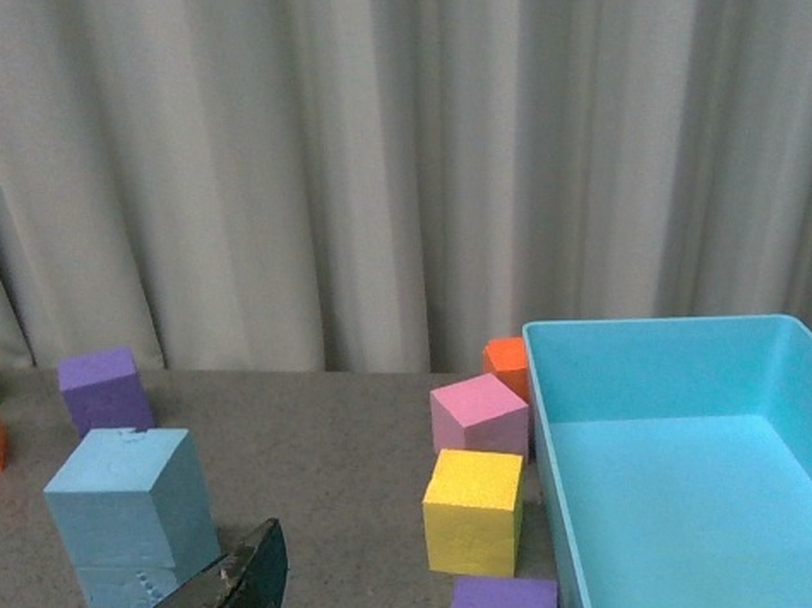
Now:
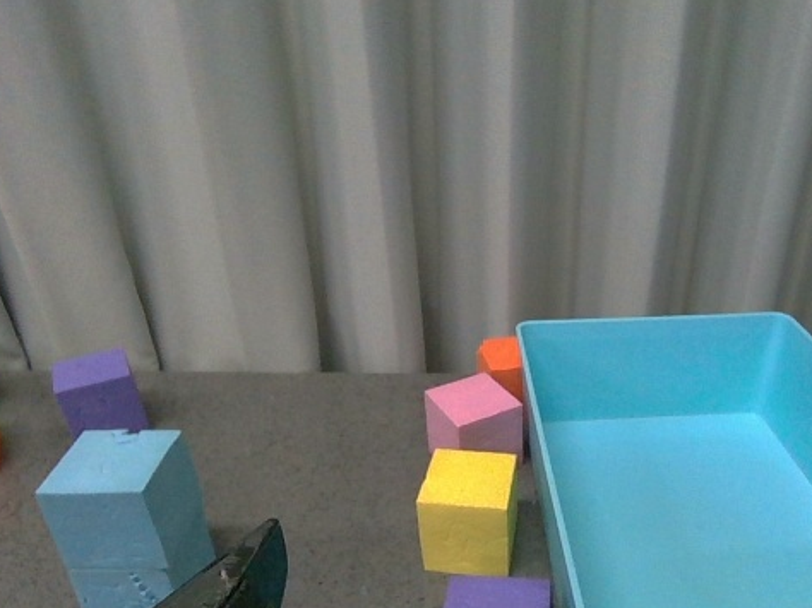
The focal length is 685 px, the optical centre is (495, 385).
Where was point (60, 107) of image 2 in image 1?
[68, 104]
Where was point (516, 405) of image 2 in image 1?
[522, 405]
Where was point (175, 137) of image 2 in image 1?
[182, 136]
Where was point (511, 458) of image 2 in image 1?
[517, 458]
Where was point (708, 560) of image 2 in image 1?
[713, 562]
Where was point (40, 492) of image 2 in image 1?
[47, 490]
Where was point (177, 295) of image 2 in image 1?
[182, 293]
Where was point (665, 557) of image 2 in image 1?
[671, 559]
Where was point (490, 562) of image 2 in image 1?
[496, 563]
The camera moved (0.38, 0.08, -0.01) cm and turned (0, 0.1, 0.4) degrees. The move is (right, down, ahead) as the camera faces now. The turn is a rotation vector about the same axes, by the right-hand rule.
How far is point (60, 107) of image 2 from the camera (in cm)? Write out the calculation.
In image 1: (68, 104)
Lens distortion: small
Corrected for the turn = (68, 104) rotated by (0, -0.1, -0.4) degrees = (64, 107)
Disparity in x = 64 - 60 = 4 px, too small to triangulate
Depth ~ 58.6 cm
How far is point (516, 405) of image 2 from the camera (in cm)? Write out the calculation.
In image 1: (522, 405)
Lens distortion: small
Corrected for the turn = (522, 405) rotated by (0, -0.1, -0.4) degrees = (521, 405)
Disparity in x = 521 - 516 = 5 px, too small to triangulate
Depth ~ 54.5 cm
